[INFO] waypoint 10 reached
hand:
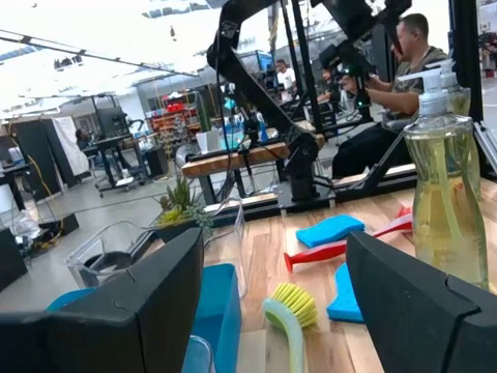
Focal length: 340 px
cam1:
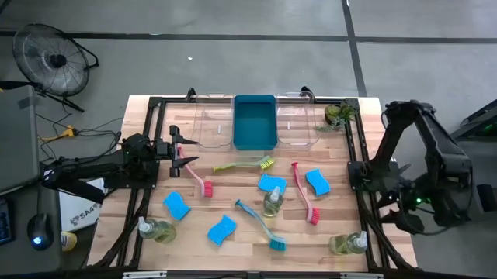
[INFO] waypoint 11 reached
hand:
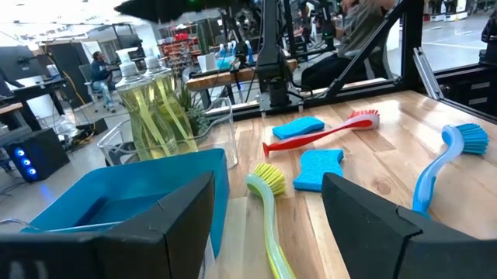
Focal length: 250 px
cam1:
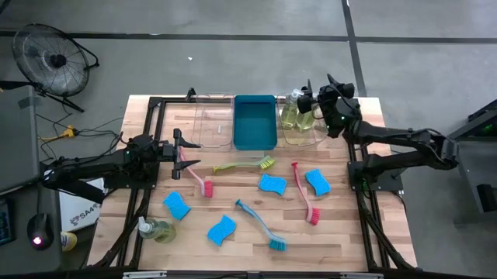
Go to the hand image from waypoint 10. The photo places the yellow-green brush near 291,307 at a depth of 38.9 centimetres.
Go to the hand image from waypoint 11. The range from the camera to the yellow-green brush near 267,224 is 32.4 centimetres.
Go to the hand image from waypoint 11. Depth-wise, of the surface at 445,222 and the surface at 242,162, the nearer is the surface at 445,222.
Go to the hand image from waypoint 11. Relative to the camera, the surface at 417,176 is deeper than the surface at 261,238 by 5.4 centimetres.
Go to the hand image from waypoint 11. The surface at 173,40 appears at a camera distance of 381.0 centimetres.
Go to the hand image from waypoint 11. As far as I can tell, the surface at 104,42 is 426.4 centimetres from the camera.
